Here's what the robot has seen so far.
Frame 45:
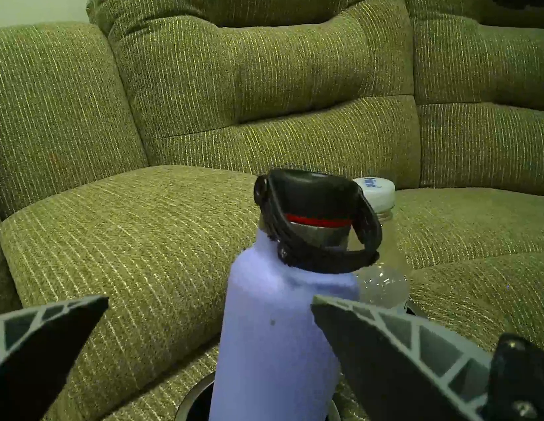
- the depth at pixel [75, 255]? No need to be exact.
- approx. 238 millimeters
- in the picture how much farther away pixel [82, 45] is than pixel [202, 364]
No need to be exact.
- approx. 303 millimeters
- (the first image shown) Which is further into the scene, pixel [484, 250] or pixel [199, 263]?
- pixel [484, 250]
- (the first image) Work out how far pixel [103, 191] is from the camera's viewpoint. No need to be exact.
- approx. 379 millimeters
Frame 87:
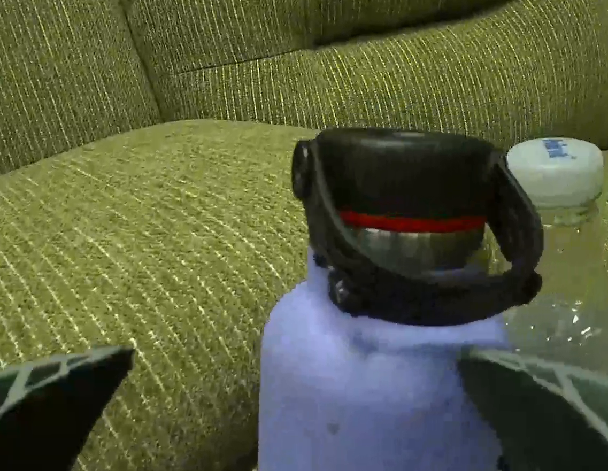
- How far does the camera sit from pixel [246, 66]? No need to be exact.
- approx. 550 millimeters
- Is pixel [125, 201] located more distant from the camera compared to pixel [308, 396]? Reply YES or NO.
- YES
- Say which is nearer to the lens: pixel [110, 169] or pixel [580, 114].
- pixel [110, 169]
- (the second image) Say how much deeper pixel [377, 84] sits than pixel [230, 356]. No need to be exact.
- approx. 373 millimeters
